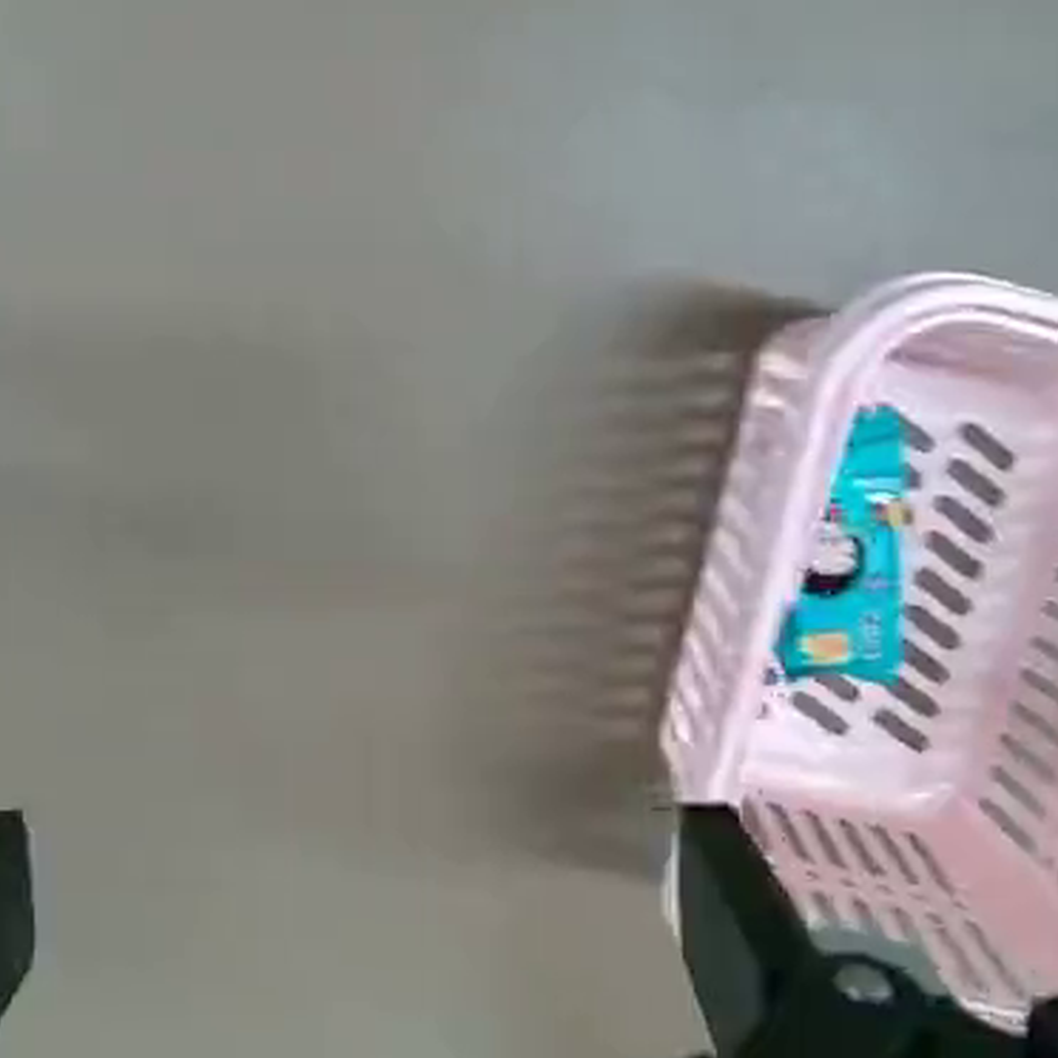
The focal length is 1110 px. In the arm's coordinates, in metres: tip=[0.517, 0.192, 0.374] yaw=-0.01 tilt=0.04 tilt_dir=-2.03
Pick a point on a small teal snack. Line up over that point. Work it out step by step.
Small teal snack: at (846, 556)
Where the gripper would land: (422, 426)
Gap right in the picture ~ 0.189 m
Gap up in the picture ~ -0.055 m
Picture right, in the arm's axes = (cos(yaw), sin(yaw)) = (cos(-0.01), sin(-0.01)) = (1.000, -0.010)
Picture up, in the arm's axes = (-sin(yaw), cos(yaw)) = (0.010, 1.000)
Move = gap right * picture right + gap up * picture up = 0.189 * (1.000, -0.010) + (-0.055) * (0.010, 1.000) = (0.188, -0.057) m
New position = tip + move = (0.517, 0.192) + (0.188, -0.057) = (0.705, 0.135) m
Distance to move = sqrt(0.188**2 + (-0.057)**2) = 0.196 m
Lined up already (within 0.02 m)? 0.196 >= 0.02, so no
